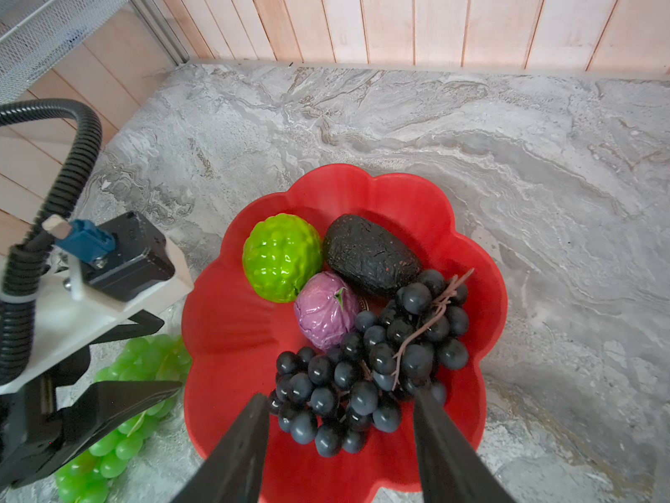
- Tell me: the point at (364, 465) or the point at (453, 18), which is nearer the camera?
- The point at (364, 465)
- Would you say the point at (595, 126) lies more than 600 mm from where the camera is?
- No
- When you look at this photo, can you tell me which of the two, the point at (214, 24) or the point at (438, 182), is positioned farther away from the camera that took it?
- The point at (214, 24)
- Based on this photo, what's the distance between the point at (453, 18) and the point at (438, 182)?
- 220 mm
